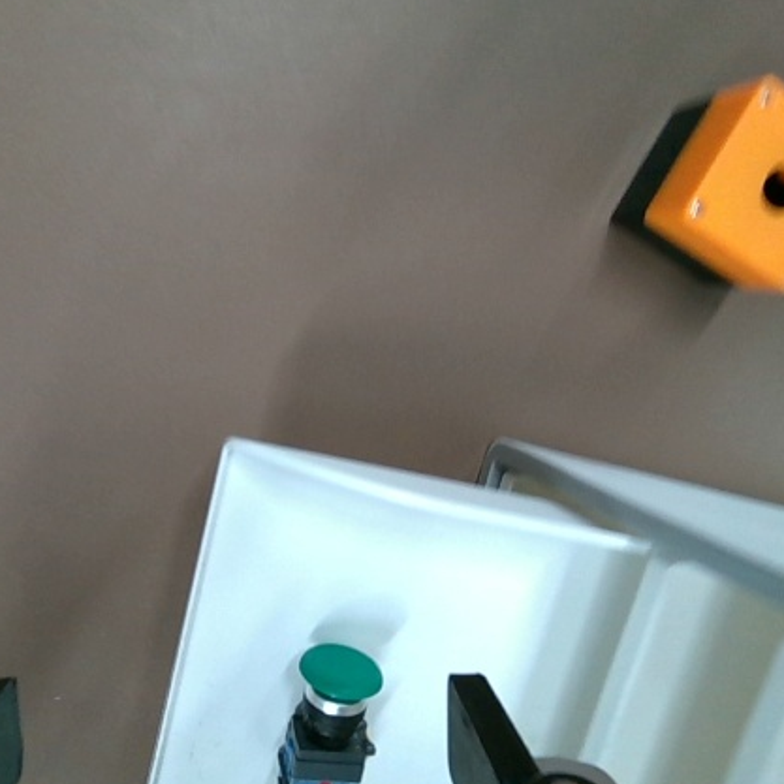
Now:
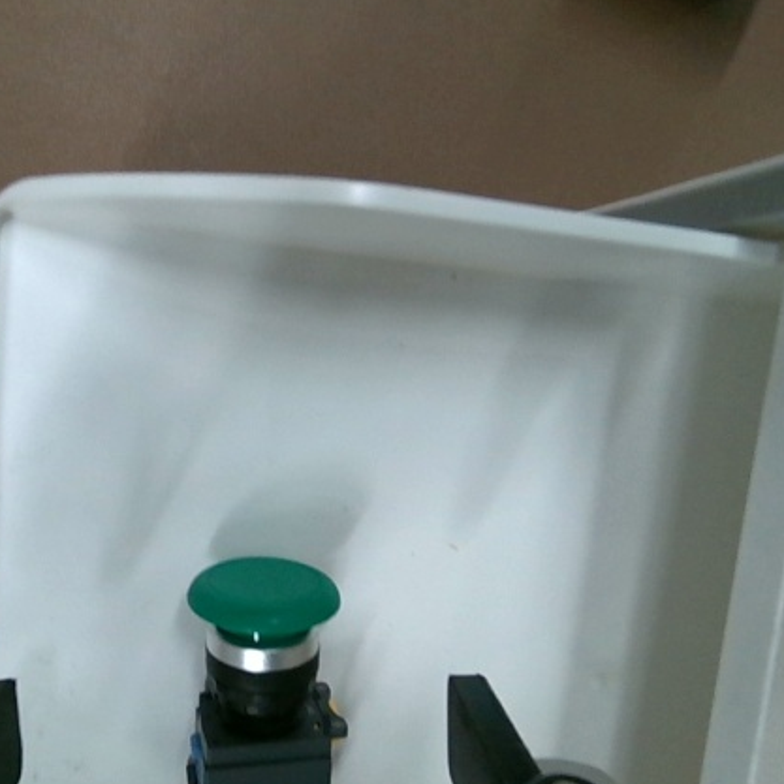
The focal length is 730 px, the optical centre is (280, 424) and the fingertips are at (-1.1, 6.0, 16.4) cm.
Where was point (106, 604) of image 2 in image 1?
[248, 657]
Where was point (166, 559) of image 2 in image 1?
[286, 638]
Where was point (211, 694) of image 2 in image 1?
[302, 718]
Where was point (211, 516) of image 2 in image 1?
[314, 617]
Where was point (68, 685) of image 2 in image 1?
[220, 699]
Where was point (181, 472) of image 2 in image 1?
[301, 592]
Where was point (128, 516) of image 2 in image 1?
[269, 612]
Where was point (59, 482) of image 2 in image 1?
[235, 589]
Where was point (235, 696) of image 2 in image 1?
[317, 724]
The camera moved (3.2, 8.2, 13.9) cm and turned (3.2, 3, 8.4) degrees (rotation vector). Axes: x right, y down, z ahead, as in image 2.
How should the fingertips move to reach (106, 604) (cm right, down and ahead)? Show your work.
In image 1: (248, 657)
Lens distortion: small
Without the rotation = (248, 657) rotated by (-3.2, -3, -8.4) degrees = (247, 708)
Shift in x = 247 − 106 = 141 px
Pixels from centre = 247 − 280 = -33 px
Depth = (focal length × move right − pixels from centre × move ahead) / shift = (730 × 3.2 − (-33) × 13.9) / 141 = (2336 − (-458.7)) / 141 = 2794.7 / 141 = 19.8 cm
Right of the camera = (x − centre x) × depth / focal length = (106 − 280) × 19.8 / 730 = -4.7 cm
Down from the camera = (y − centre y) × depth / focal length = (604 − 424) × 19.8 / 730 = 4.9 cm
From the fingertips = (right, down, depth) − fingertips = (-4.7, 4.9, 19.8) − (-1.1, 6.0, 16.4) = (-3.6, -1.1, 3.4) cm
Between the fingers? no
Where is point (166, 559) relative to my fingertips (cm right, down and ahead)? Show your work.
In image 1: (286, 638)
Lens distortion: small
Without the rotation = (286, 638) rotated by (-3.2, -3, -8.4) degrees = (282, 682)
Shift in y = 682 − 559 = 123 px
Pixels from centre = 682 − 424 = 258 px
Depth = (focal length × move down − pixels from centre × move ahead) / shift = (730 × 8.2 − 258 × 13.9) / 123 = (5986 − 3586.2) / 123 = 2399.8 / 123 = 19.5 cm
Right of the camera = (x − centre x) × depth / focal length = (166 − 280) × 19.5 / 730 = -3.0 cm
Down from the camera = (y − centre y) × depth / focal length = (559 − 424) × 19.5 / 730 = 3.6 cm
From the fingertips = (right, down, depth) − fingertips = (-3.0, 3.6, 19.5) − (-1.1, 6.0, 16.4) = (-1.9, -2.4, 3.1) cm
Between the fingers? no
